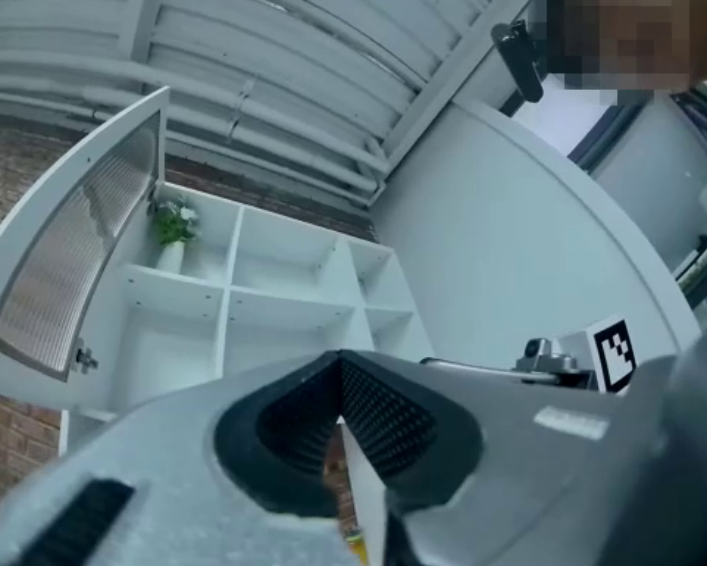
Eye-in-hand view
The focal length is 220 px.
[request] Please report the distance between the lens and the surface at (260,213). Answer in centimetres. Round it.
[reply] ~69 centimetres.
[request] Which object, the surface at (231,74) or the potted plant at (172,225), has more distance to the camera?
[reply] The surface at (231,74).
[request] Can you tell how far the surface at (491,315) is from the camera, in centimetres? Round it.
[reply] ~93 centimetres.
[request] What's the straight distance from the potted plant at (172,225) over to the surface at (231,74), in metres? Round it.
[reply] ~1.12 metres.
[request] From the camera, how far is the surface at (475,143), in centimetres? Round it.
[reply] ~102 centimetres.
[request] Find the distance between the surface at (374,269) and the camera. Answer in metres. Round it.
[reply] ~1.10 metres.
